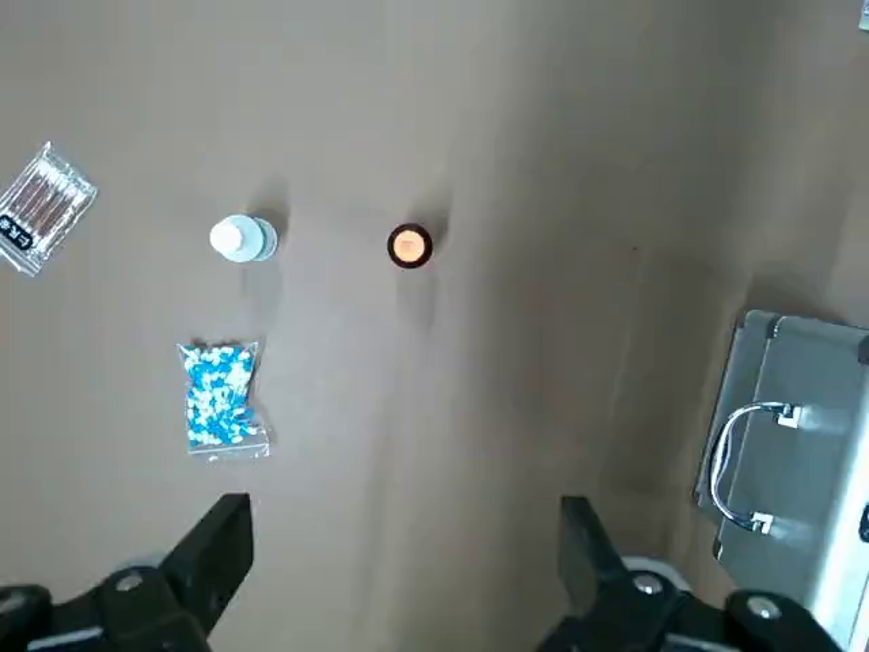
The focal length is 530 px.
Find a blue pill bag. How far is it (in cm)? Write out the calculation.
Location: (224, 428)
Edge pixels: (218, 345), (229, 456)
Size in pixels = √((229 - 218)² + (456 - 345)²) = 112 px
Real size ≈ 13.3 cm
Depth = focal length · real size / size in pixels = 530 · 13.3 / 112 = 62.9 cm
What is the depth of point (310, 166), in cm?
56.8
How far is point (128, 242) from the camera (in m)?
0.574
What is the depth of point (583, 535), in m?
0.116
